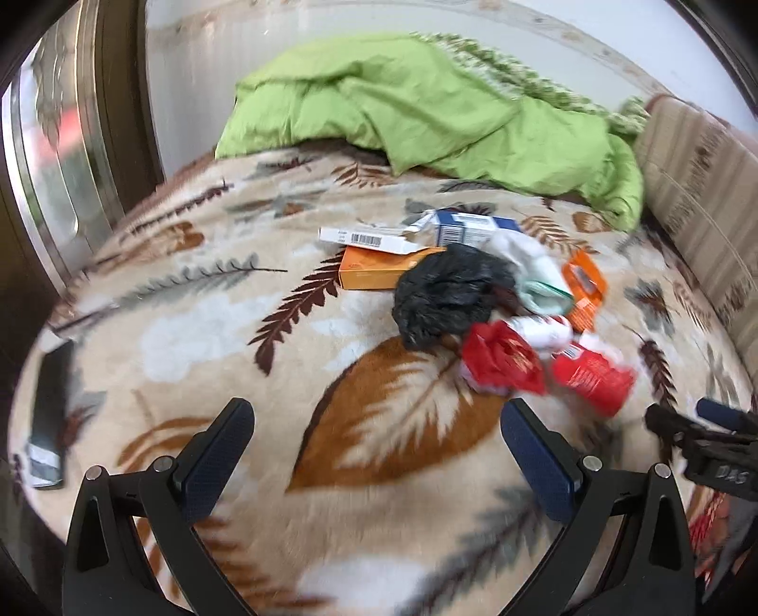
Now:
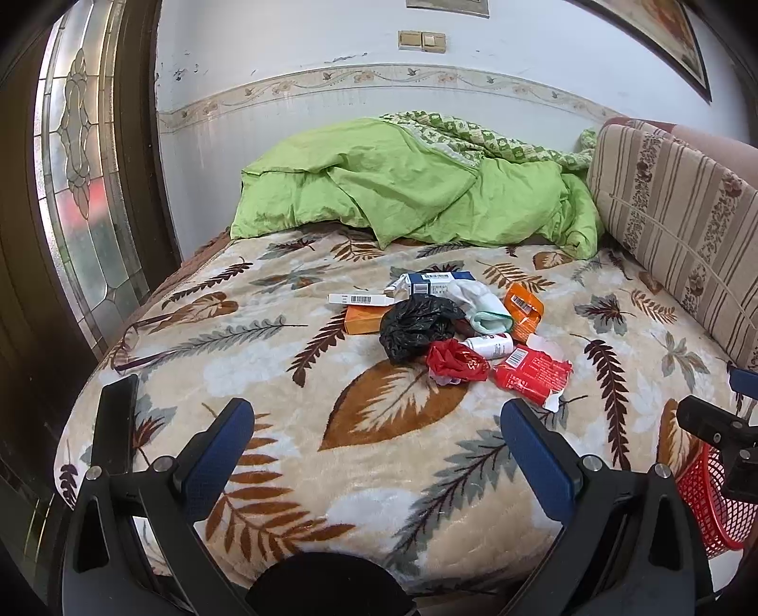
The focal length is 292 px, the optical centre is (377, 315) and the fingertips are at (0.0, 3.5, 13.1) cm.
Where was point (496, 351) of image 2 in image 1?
[551, 343]
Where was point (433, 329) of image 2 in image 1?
[475, 302]
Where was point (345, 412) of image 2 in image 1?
[329, 428]
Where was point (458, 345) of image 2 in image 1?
[507, 332]
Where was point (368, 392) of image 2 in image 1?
[366, 393]
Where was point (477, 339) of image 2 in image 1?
[527, 322]
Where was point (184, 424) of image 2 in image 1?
[112, 420]
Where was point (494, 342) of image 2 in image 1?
[549, 330]
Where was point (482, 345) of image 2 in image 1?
[533, 332]
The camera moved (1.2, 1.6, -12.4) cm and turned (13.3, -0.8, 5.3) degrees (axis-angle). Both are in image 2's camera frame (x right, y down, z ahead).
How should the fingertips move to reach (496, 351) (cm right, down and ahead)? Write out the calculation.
Same point in image 1: (551, 343)
Lens distortion: too large to triangulate
Estimated depth ≈ 33.5 cm
Right of the camera ≈ 14.6 cm
Down from the camera ≈ 4.3 cm
Offset = (right, down, depth) − fingertips = (14.6, 4.3, 33.5) − (0.0, 3.5, 13.1) = (14.6, 0.8, 20.4) cm
Between the fingers? no
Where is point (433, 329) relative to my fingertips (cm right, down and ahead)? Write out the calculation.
Same point in image 1: (475, 302)
Lens distortion: small
Corrected for the turn = (475, 302) rotated by (-13.3, 0.8, -5.3) degrees = (482, 361)
Shift in x = 482 − 433 = 49 px
Pixels from centre = 482 − 377 = 105 px
Depth = (focal length × move right − pixels from centre × move ahead) ÷ shift = (292 × 1.2 − 105 × (-12.4)) ÷ 49 = (350.4 − (-1302)) ÷ 49 = 1652.4 ÷ 49 = 33.7 cm
Right of the camera = (x − centre x) × depth ÷ focal length = (433 − 377) × 33.7 ÷ 292 = 6.5 cm
Down from the camera = (y − centre y) × depth ÷ focal length = (329 − 315) × 33.7 ÷ 292 = 1.6 cm
Offset = (right, down, depth) − fingertips = (6.5, 1.6, 33.7) − (0.0, 3.5, 13.1) = (6.5, -1.9, 20.6) cm
Between the fingers? no
